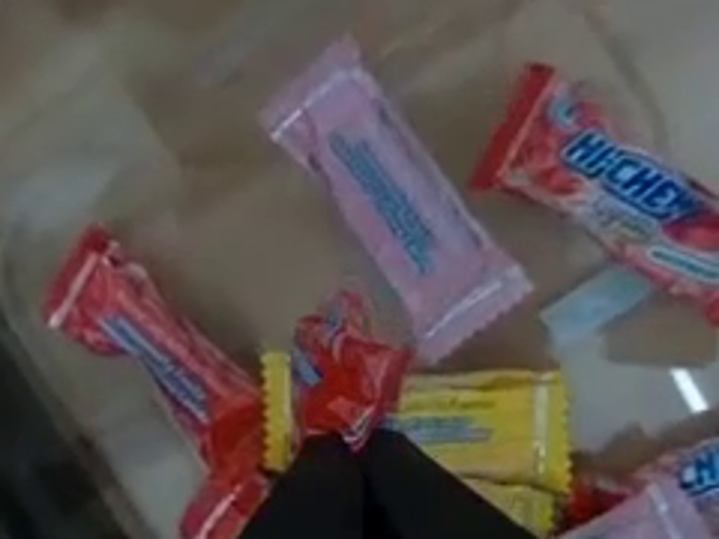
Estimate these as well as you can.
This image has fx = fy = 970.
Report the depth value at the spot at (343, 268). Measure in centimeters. ~20.9 centimeters
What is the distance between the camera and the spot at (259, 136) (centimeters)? ~20.8 centimeters
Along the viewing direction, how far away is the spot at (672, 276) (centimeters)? ~19.5 centimeters
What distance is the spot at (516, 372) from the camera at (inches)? ~7.9 inches
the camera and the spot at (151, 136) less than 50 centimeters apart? yes
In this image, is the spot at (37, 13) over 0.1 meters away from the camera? yes
